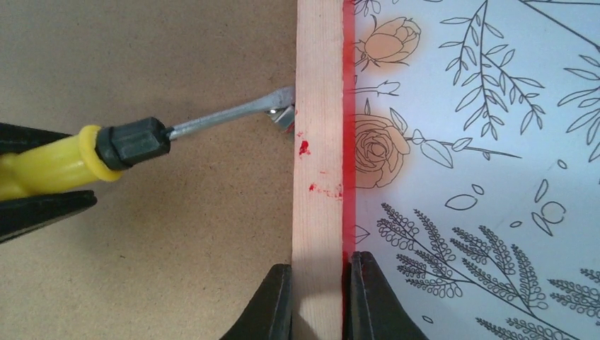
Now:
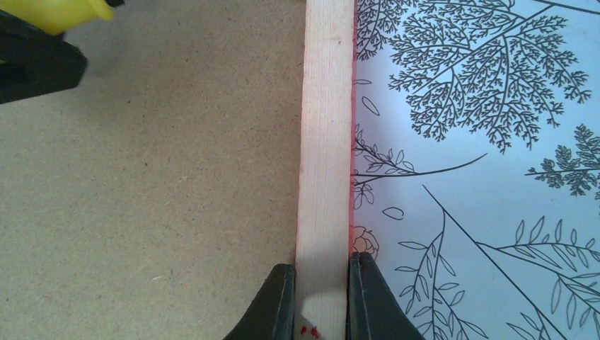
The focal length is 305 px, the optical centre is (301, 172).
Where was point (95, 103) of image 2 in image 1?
out of view
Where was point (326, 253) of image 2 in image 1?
moved
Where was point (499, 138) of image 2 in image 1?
out of view
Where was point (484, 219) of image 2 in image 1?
out of view
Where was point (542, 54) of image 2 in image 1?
out of view
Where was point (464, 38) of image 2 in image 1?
out of view
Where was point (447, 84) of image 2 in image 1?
out of view
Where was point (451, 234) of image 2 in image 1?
[496, 0]
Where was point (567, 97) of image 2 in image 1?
out of view
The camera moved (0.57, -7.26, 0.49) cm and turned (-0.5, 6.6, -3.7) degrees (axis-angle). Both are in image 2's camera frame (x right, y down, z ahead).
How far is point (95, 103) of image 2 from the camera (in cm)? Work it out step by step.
Match in image 1: out of view, so can't triangulate
Depth: about 12.2 cm
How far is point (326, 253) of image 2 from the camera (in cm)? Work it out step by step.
Match in image 1: it moved, so can't triangulate
Depth: about 8.8 cm
